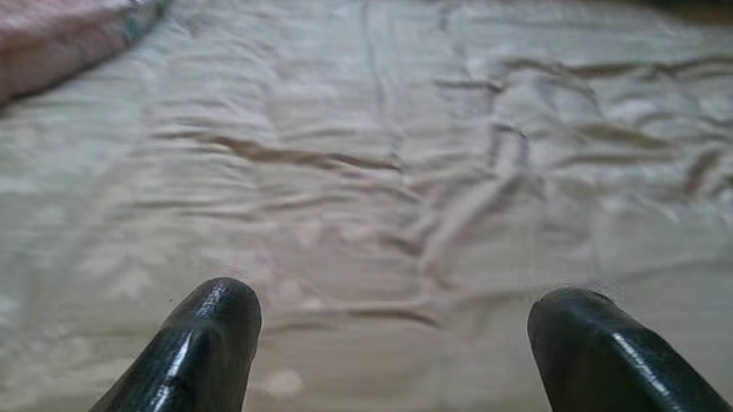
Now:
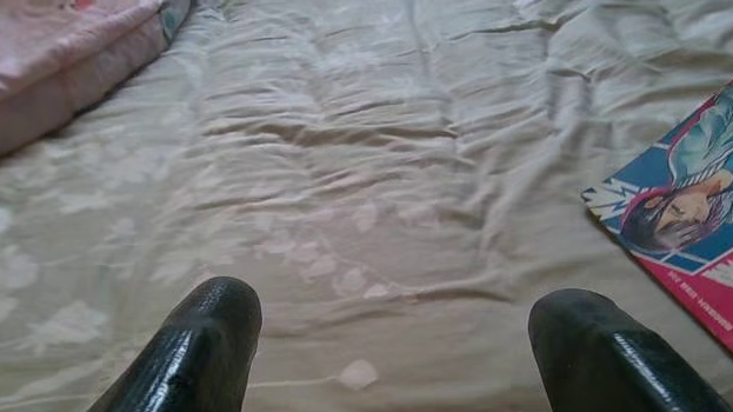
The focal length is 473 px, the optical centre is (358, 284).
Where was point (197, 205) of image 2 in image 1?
[135, 203]
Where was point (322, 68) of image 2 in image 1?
[281, 93]
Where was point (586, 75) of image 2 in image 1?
[524, 134]
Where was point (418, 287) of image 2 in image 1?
[352, 304]
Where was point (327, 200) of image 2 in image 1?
[271, 214]
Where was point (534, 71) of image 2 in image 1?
[479, 123]
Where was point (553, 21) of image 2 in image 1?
[498, 84]
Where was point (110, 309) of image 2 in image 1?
[21, 296]
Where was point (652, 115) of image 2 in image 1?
[578, 175]
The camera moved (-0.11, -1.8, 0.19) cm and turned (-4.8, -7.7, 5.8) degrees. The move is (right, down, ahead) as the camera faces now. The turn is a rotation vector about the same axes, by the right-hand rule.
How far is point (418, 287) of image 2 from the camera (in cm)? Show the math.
Match in image 1: (352, 304)
Lens distortion: small
With the camera's turn undone = (352, 304) rotated by (4.8, 7.7, -5.8) degrees = (416, 262)
Shift in y = 262 - 287 = -25 px
Pixels from centre = 262 - 284 = -22 px
Depth = (focal length * move down - pixels from centre * move ahead) / shift = (473 * (-1.8) - (-22) * 0.19) / (-25) = (-851.4 - (-4.18)) / (-25) = -847.22 / (-25) = 33.9 cm
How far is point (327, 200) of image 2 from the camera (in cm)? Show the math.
Match in image 1: (271, 214)
Lens distortion: small
With the camera's turn undone = (271, 214) rotated by (4.8, 7.7, -5.8) degrees = (326, 180)
Shift in y = 180 - 200 = -20 px
Pixels from centre = 180 - 284 = -104 px
Depth = (focal length * move down - pixels from centre * move ahead) / shift = (473 * (-1.8) - (-104) * 0.19) / (-20) = (-851.4 - (-19.76)) / (-20) = -831.64 / (-20) = 41.6 cm
